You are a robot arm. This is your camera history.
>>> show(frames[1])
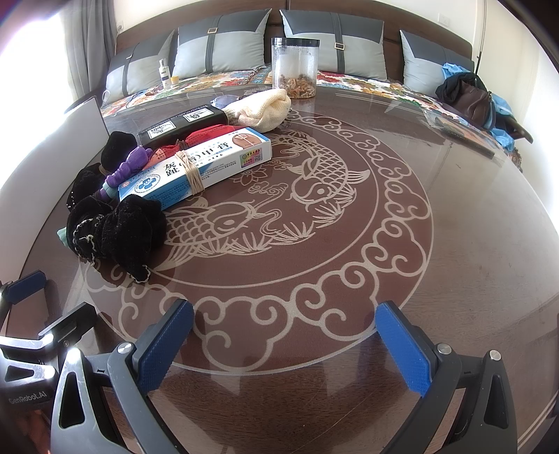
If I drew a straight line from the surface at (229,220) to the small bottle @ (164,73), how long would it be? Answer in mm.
About 1117 millimetres apart.
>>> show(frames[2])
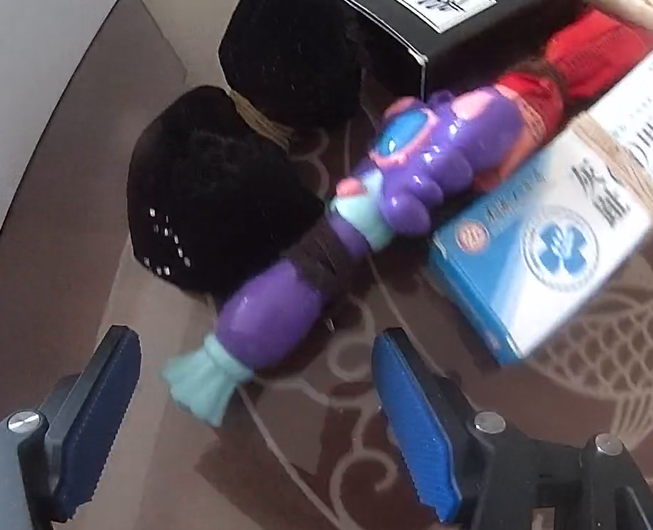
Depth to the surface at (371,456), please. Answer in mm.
Maybe 122 millimetres.
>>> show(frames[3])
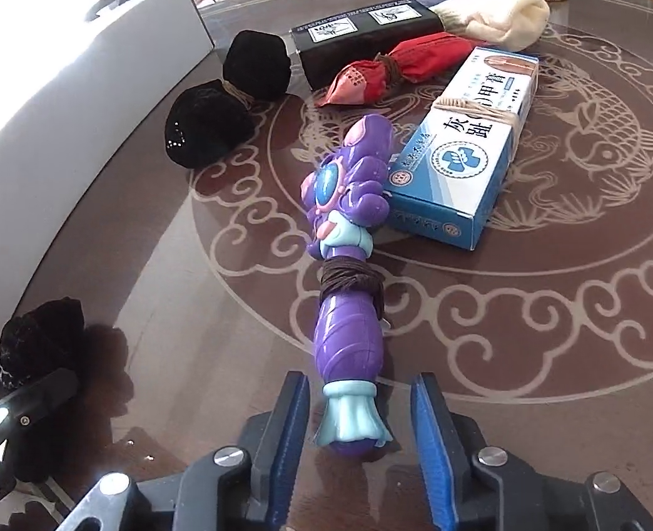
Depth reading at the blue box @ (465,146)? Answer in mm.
It's about 151 millimetres away.
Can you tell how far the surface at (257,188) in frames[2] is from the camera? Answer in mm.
Close to 120 millimetres.
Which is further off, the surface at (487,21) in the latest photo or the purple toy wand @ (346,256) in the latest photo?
It's the surface at (487,21) in the latest photo.
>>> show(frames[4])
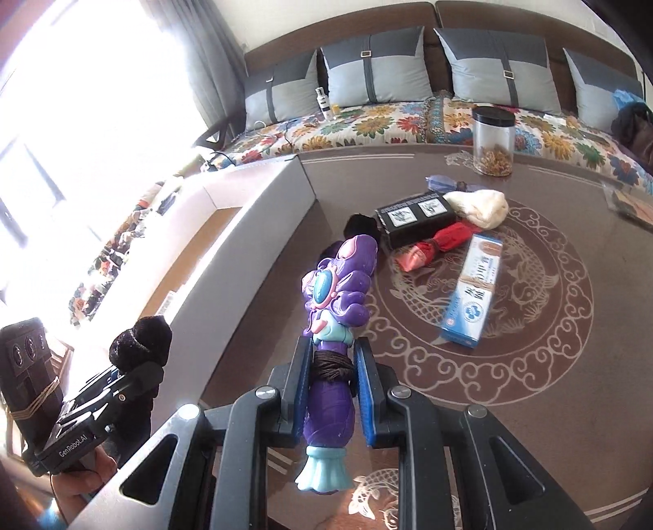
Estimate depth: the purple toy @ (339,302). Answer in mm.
I'd say 120 millimetres.
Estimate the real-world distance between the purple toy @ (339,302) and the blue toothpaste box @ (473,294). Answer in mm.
They're about 187 millimetres apart.
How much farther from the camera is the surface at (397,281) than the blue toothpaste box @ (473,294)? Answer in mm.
My estimate is 70 millimetres.
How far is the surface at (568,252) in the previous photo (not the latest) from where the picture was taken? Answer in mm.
Looks like 138 millimetres.
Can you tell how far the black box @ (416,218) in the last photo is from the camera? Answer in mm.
311 millimetres, roughly.
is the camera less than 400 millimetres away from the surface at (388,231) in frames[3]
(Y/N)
Y.
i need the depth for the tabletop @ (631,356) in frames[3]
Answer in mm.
Estimated at 107 millimetres.
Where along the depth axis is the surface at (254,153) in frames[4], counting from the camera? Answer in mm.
About 1045 millimetres from the camera.
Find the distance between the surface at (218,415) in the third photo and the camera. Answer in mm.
About 143 millimetres.
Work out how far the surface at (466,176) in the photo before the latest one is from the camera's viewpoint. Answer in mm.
141 millimetres.
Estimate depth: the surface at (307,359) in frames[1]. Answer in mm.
It's 99 millimetres away.
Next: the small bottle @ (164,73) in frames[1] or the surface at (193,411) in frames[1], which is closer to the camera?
The surface at (193,411) in frames[1] is closest.
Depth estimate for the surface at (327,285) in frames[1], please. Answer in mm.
125 millimetres, roughly.
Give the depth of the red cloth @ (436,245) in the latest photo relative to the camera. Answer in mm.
Maybe 292 millimetres.
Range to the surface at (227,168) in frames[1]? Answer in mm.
174 millimetres.
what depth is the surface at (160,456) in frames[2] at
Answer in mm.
129 millimetres, roughly.
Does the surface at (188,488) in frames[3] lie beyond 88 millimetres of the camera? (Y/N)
N.
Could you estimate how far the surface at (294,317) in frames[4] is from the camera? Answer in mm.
Looks like 322 millimetres.
